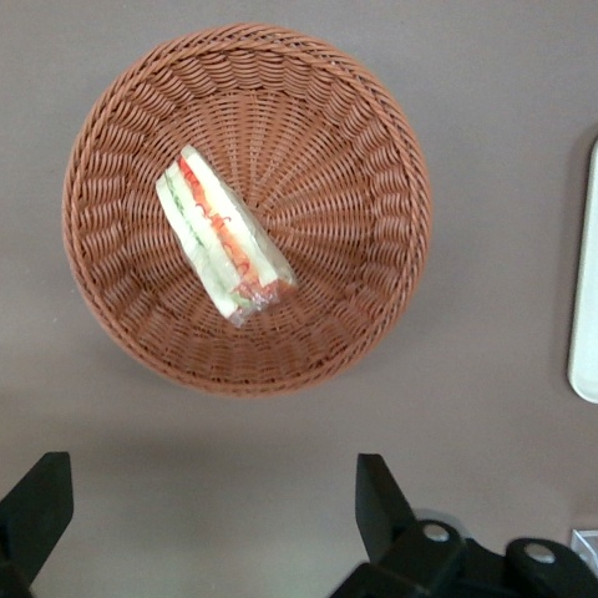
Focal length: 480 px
[request] Which way along the image's horizontal axis does the sandwich need to go to meet the whole basket at pixel (350, 163)? Reply with left or right.
[reply] right
[request] Is the sandwich too wide to fit in a gripper that opens to 2 cm? Yes or no?
[reply] yes
